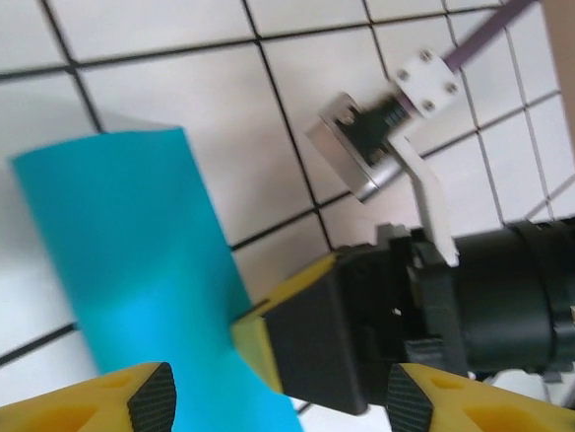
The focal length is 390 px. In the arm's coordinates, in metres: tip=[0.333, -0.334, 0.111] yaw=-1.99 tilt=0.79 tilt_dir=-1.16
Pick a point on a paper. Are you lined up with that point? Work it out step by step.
Paper: at (140, 286)
Where the gripper would land if lowered vertically: (163, 334)
Gap right in the picture ≈ -0.012 m
Gap up in the picture ≈ 0.021 m
Picture right, in the arm's axes = (cos(yaw), sin(yaw)) = (cos(-1.99), sin(-1.99)) = (-0.407, -0.913)
Picture up, in the arm's axes = (-sin(yaw), cos(yaw)) = (0.913, -0.407)
Move = gap right * picture right + gap up * picture up = -0.012 * (-0.407, -0.913) + 0.021 * (0.913, -0.407) = (0.024, 0.002) m
Target = tip + move = (0.333, -0.334) + (0.024, 0.002) = (0.357, -0.332) m
Length of the move = sqrt(0.024^2 + 0.002^2) = 0.024 m
Lined up (within 0.02 m)? 0.024 >= 0.02, so no
